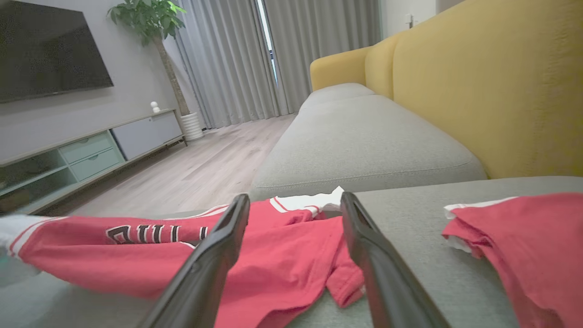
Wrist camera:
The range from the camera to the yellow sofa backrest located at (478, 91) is 50.4 cm.
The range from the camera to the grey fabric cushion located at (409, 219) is 27.1 cm.
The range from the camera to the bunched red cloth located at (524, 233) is 16.1 cm.
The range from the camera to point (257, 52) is 327.1 cm.
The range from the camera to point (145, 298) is 23.5 cm.
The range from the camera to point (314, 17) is 297.8 cm.
